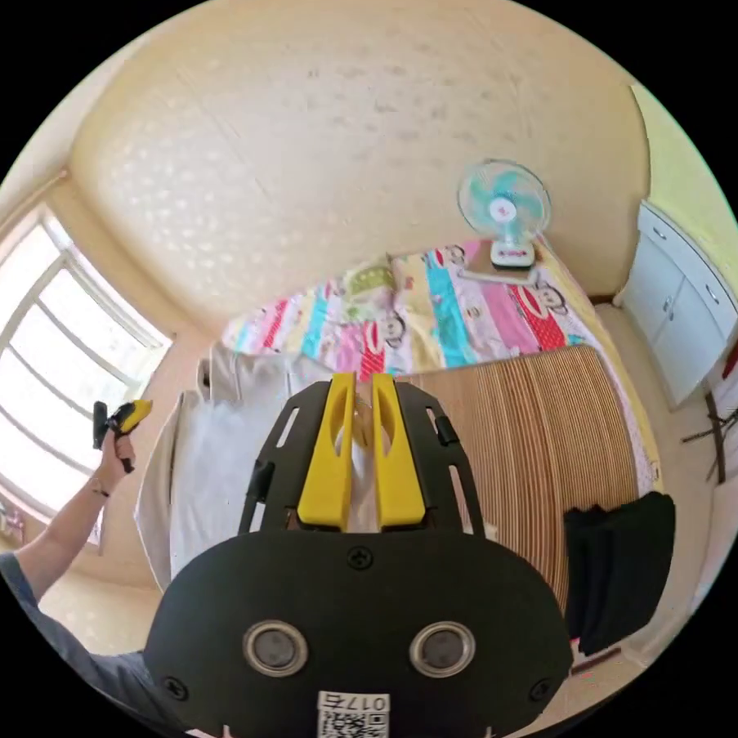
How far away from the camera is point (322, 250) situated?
52.28 inches

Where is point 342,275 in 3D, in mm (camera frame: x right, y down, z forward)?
(-170, -620, 1452)

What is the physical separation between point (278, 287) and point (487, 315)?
4.683 feet

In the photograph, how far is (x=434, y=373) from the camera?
2.608ft

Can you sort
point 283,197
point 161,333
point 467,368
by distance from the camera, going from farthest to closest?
point 161,333 → point 283,197 → point 467,368

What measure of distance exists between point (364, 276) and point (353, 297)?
14.3 centimetres

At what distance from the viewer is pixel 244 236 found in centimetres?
124.1

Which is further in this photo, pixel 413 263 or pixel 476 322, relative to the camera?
pixel 413 263

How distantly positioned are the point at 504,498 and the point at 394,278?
1.121 m

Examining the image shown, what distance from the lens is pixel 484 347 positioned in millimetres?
762

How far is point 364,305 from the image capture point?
1.142m

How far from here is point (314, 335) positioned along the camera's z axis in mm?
1230

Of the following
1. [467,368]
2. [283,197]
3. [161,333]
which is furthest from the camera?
[161,333]

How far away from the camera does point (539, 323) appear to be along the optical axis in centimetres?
70.1

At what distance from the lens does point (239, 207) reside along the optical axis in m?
1.073

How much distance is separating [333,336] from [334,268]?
55.9 centimetres

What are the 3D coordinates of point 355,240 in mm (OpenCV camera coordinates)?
(-73, -770, 1259)

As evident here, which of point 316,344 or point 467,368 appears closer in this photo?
point 467,368

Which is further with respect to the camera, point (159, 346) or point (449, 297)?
point (159, 346)

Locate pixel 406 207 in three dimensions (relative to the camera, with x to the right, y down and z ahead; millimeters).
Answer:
(208, -871, 1066)

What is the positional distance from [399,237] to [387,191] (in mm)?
279

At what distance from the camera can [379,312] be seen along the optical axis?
3.574 ft

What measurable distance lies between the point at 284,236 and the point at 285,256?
14.4cm
